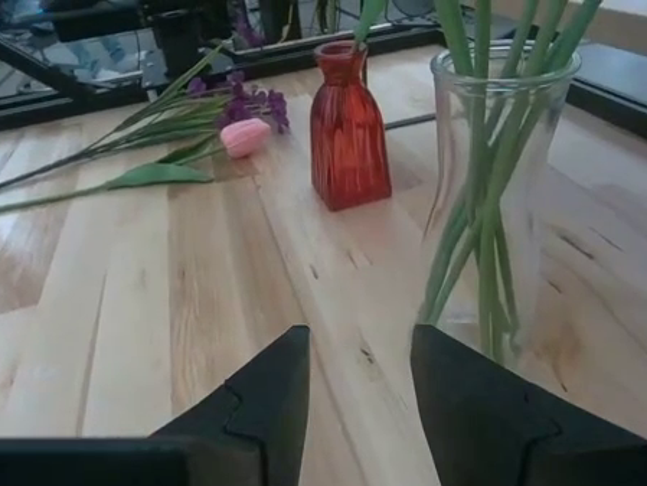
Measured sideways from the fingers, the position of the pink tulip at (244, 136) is 8.0 centimeters left.
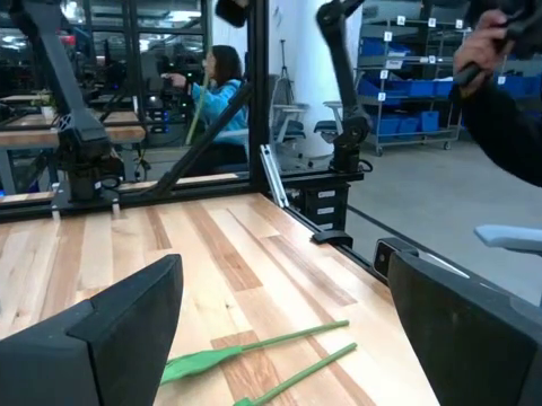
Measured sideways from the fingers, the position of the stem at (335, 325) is 7.5 centimeters right.
